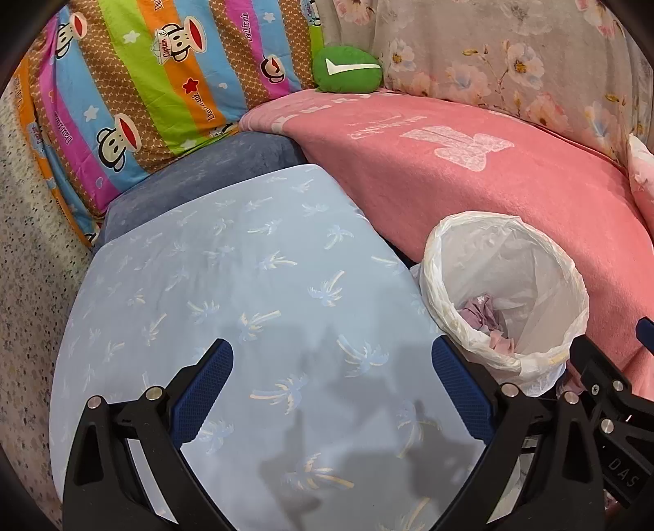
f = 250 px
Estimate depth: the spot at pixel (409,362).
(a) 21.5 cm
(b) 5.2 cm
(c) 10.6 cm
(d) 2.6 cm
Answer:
a
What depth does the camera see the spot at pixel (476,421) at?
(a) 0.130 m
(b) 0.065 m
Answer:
b
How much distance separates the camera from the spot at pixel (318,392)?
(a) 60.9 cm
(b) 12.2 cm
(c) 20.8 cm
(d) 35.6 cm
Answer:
c
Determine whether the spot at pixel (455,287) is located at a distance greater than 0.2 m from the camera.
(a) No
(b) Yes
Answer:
b
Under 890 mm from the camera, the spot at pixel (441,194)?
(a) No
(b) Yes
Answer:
b
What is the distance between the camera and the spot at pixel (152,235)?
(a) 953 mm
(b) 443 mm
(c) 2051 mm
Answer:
b
